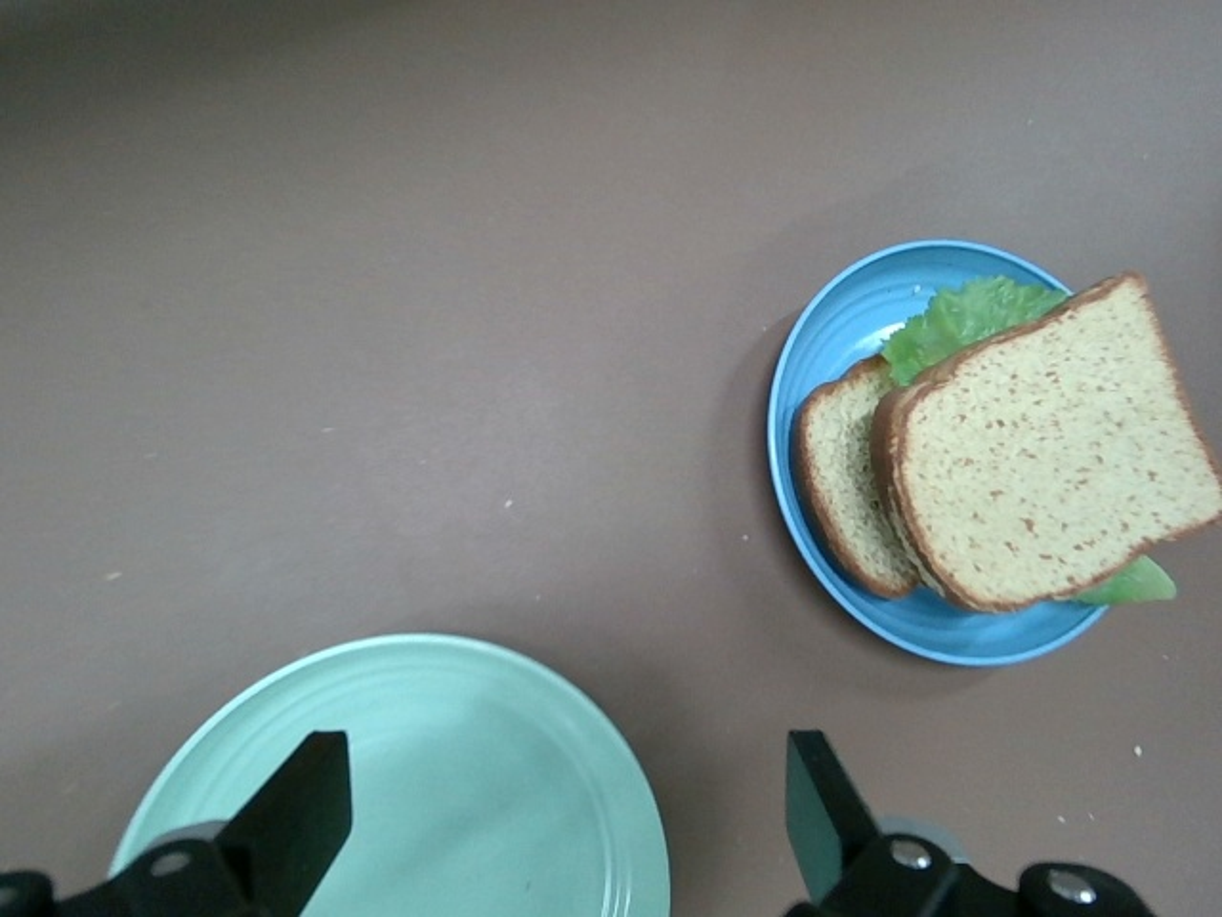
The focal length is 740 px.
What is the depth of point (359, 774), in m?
0.286
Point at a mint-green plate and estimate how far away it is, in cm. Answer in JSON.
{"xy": [503, 801], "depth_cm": 29.3}
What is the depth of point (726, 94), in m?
0.372
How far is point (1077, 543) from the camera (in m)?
0.303
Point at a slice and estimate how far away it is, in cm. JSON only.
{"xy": [1041, 457], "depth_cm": 30.4}
